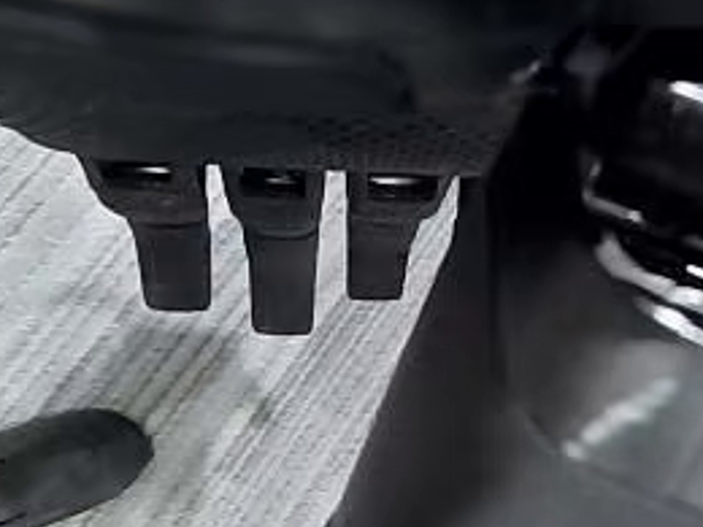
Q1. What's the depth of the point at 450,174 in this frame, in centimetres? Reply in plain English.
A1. The z-distance from the camera to the point at 450,174 is 9.5 centimetres.

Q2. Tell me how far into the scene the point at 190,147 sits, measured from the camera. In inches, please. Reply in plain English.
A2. Along the camera's viewing axis, the point at 190,147 is 3.6 inches out.

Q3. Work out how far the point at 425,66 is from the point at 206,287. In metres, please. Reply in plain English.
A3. Straight-line distance, the point at 425,66 to the point at 206,287: 0.119 metres.

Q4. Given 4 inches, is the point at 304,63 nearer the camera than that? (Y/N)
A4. Y

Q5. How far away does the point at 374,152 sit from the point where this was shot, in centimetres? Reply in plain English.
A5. Looking through the camera, the point at 374,152 is about 8.7 centimetres away.

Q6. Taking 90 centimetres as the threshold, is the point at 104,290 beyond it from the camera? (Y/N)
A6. N

